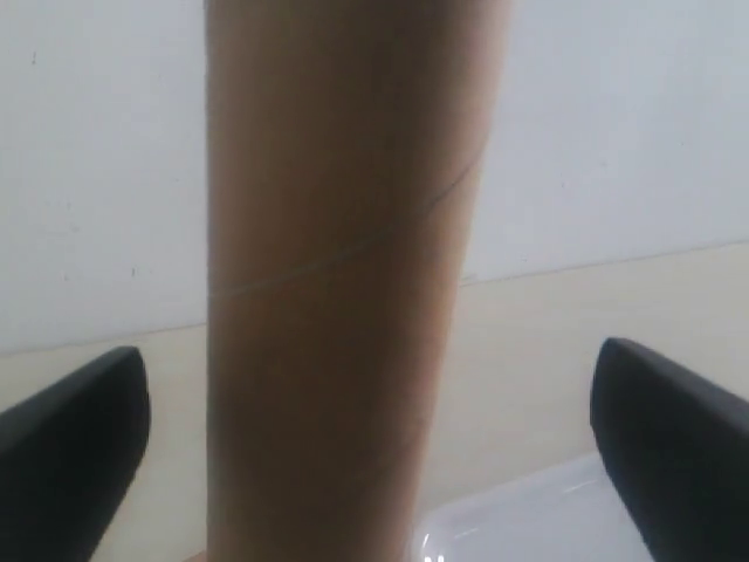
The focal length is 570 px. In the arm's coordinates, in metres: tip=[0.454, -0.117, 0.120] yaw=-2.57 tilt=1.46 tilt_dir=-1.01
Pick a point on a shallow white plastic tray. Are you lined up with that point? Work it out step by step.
Shallow white plastic tray: at (563, 514)
Where the gripper would land if lowered straight down: below the image
Offset right in the image ≈ 0.109 m
Offset up in the image ≈ 0.101 m
Image right, in the arm's axes = (cos(yaw), sin(yaw)) = (cos(-2.57), sin(-2.57)) = (-0.841, -0.541)
Image up, in the arm's axes = (-sin(yaw), cos(yaw)) = (0.541, -0.841)
Move = offset right × image right + offset up × image up = 0.109 × (-0.841, -0.541) + 0.101 × (0.541, -0.841) = (-0.037, -0.144) m
Goal = tip + move = (0.454, -0.117) + (-0.037, -0.144) = (0.417, -0.261) m
Distance to move = √((-0.037)² + (-0.144)²) = 0.149 m
Lined up (within 0.02 m)? 0.149 ≥ 0.02, so no
